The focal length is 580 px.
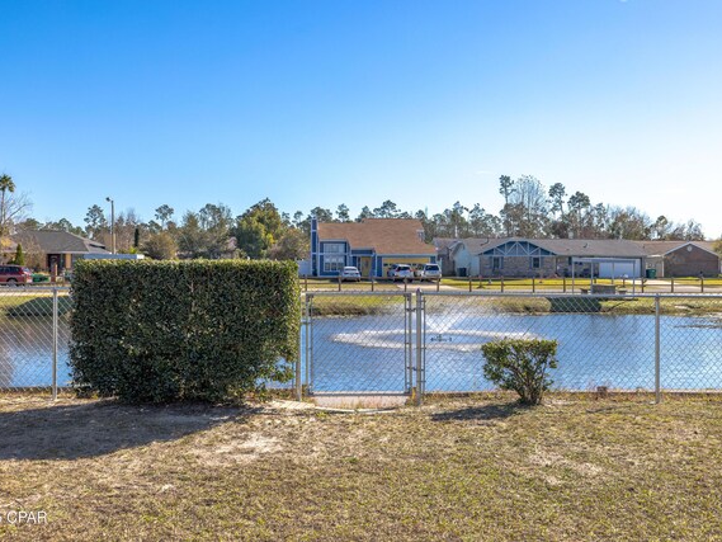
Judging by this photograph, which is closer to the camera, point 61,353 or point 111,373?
point 111,373

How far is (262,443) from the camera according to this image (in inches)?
215

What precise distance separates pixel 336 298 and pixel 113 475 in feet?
79.1

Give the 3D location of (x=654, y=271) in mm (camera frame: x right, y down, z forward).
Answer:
(28449, 6, 56596)

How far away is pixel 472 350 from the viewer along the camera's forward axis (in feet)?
52.3

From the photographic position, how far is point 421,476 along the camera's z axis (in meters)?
4.49

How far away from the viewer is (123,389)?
6.78 m

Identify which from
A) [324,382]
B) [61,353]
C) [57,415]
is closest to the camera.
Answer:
[57,415]

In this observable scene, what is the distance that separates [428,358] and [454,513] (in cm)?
1096

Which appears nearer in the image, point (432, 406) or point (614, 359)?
point (432, 406)

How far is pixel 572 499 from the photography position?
4.05 m

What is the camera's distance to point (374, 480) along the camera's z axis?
4433mm

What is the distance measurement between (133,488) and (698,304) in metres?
34.4

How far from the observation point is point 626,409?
6790mm

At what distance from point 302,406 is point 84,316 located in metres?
2.73

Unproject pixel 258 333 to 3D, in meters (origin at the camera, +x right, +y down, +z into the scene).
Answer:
(-1.17, 0.71, 6.66)

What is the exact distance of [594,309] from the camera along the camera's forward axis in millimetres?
27176

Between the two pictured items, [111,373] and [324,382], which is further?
[324,382]

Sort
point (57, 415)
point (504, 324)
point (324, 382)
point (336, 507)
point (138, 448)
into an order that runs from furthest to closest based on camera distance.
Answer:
point (504, 324)
point (324, 382)
point (57, 415)
point (138, 448)
point (336, 507)

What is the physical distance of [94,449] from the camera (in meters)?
5.23

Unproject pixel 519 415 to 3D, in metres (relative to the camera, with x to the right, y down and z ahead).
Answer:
(1.75, 1.60, 6.43)

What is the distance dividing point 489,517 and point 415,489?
0.64 metres

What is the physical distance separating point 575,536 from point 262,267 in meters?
4.38
